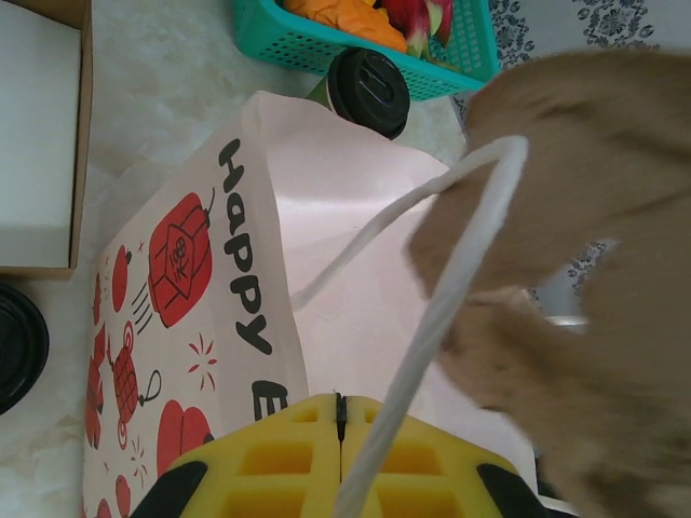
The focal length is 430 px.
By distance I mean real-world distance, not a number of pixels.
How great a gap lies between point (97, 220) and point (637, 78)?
0.36 metres

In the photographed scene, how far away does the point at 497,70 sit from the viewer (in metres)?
0.54

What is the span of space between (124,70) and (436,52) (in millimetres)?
404

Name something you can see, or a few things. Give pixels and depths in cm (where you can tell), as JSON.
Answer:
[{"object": "white cord handle", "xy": [454, 280]}, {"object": "black lid", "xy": [367, 92], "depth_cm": 36.4}, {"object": "cardboard box", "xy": [43, 130], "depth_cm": 31.0}]

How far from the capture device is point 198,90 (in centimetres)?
40.3

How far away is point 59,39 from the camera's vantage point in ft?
1.07

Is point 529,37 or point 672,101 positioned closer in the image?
point 672,101

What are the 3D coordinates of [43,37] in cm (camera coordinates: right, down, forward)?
(-22.4, -17.1, 31.9)

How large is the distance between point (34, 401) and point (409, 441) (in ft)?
1.04

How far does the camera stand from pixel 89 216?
330 millimetres

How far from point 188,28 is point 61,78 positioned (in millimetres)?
138

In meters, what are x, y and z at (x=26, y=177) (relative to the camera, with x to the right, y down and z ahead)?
(-0.223, -0.061, 0.300)

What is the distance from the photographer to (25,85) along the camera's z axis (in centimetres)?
30.8

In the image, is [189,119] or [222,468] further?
[189,119]

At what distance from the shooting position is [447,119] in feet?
2.09

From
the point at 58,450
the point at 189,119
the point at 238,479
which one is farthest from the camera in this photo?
the point at 189,119

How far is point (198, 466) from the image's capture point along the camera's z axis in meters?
0.06

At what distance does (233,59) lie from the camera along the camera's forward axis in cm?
43.2
